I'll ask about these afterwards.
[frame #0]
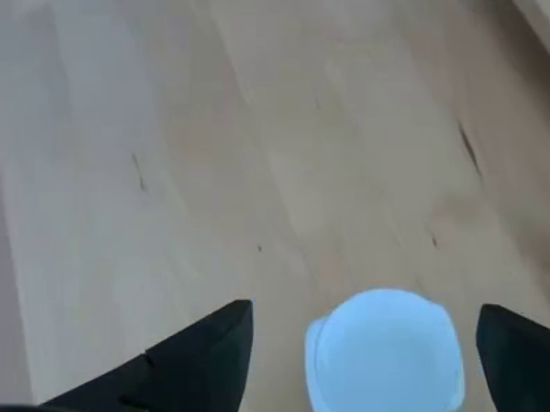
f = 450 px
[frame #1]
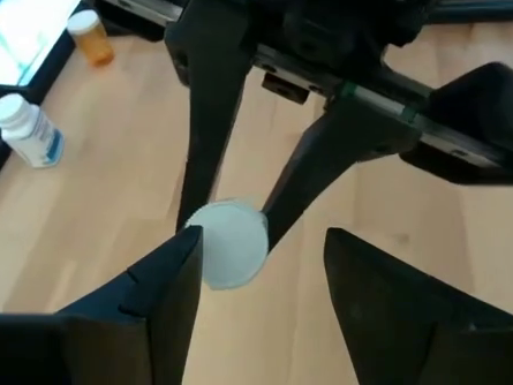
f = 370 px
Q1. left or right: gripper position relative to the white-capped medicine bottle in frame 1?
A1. Right.

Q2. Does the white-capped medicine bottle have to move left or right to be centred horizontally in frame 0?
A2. Left.

